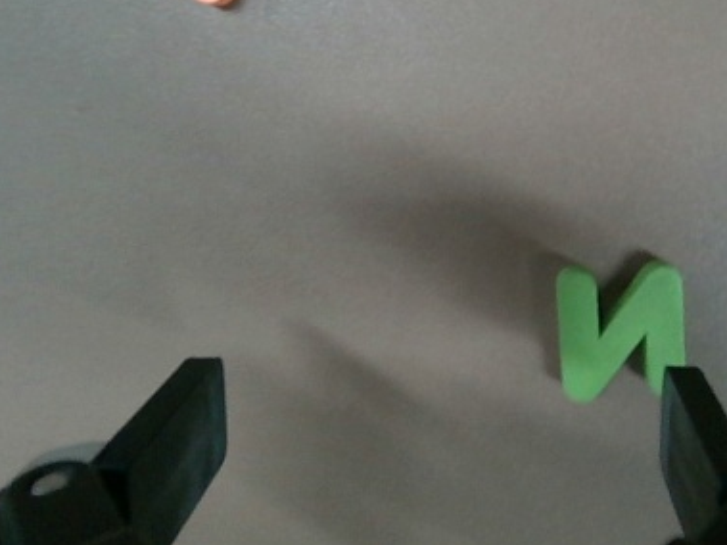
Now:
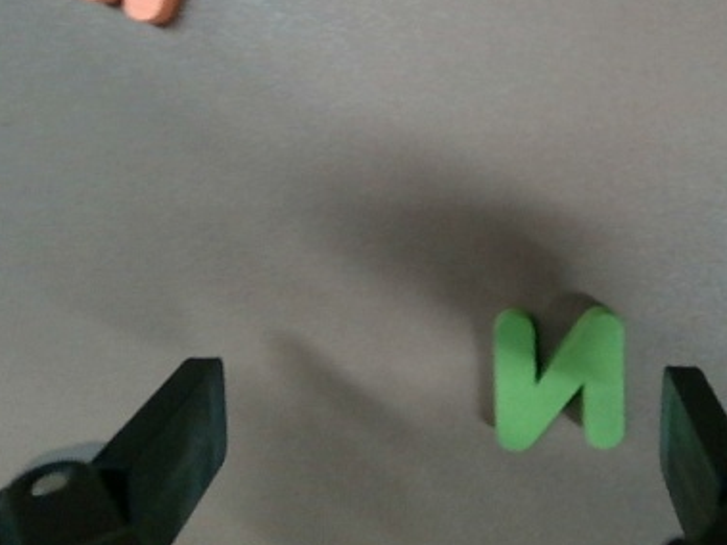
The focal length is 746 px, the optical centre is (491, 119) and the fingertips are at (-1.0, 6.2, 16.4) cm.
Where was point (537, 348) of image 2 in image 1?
[599, 302]
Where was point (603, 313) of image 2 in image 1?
[661, 267]
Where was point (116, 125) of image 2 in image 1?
[186, 105]
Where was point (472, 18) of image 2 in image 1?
out of view
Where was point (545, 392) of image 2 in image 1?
[609, 345]
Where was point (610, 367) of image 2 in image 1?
[671, 318]
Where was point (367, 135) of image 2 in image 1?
[425, 104]
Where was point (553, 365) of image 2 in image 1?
[615, 318]
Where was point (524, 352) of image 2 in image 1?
[587, 306]
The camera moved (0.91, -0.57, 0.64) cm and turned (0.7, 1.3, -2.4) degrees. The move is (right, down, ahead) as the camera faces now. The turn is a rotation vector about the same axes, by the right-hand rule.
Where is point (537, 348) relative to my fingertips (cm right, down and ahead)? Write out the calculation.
Same point in image 1: (599, 302)
Lens distortion: small
Without the rotation = (599, 302) rotated by (-0.7, -1.3, 2.4) degrees = (574, 315)
Disparity in x = 574 - 537 = 37 px
Pixels from centre = 574 - 491 = 83 px
Depth = (focal length * move right - pixels from centre * move ahead) / disparity = (746 * 0.91 - 83 * 0.64) / 37 = (678.86 - 53.12) / 37 = 625.74 / 37 = 16.9 cm
Right of the camera = (x - centre x) * depth / focal length = (537 - 491) * 16.9 / 746 = 1.0 cm
Down from the camera = (y - centre y) * depth / focal length = (348 - 119) * 16.9 / 746 = 5.2 cm
Offset = (right, down, depth) - fingertips = (1.0, 5.2, 16.9) - (-1.0, 6.2, 16.4) = (2.0, -1.0, 0.5) cm
Is that point where the fingertips would close? maybe
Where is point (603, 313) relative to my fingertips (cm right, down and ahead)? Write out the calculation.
Same point in image 1: (661, 267)
Lens distortion: small
Without the rotation = (661, 267) rotated by (-0.7, -1.3, 2.4) degrees = (637, 282)
Disparity in x = 637 - 603 = 34 px
Pixels from centre = 637 - 491 = 146 px
Depth = (focal length * move right - pixels from centre * move ahead) / disparity = (746 * 0.91 - 146 * 0.64) / 34 = (678.86 - 93.44) / 34 = 585.42 / 34 = 17.2 cm
Right of the camera = (x - centre x) * depth / focal length = (603 - 491) * 17.2 / 746 = 2.6 cm
Down from the camera = (y - centre y) * depth / focal length = (313 - 119) * 17.2 / 746 = 4.5 cm
Offset = (right, down, depth) - fingertips = (2.6, 4.5, 17.2) - (-1.0, 6.2, 16.4) = (3.6, -1.7, 0.8) cm
Is that point where the fingertips would close? maybe
